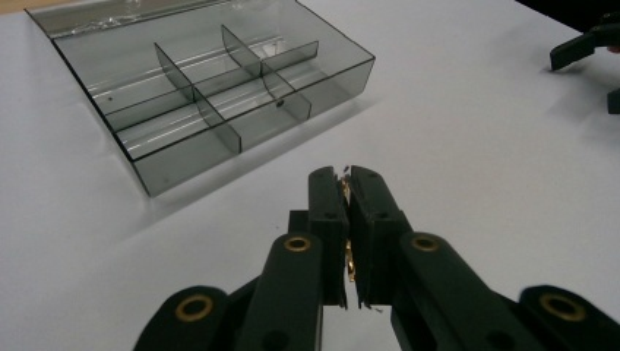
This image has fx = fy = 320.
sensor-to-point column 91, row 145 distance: 21.2 cm
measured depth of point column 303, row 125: 25.0 cm
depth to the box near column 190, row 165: 18.8 cm
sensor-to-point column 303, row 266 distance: 6.4 cm
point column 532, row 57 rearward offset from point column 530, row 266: 16.4 cm
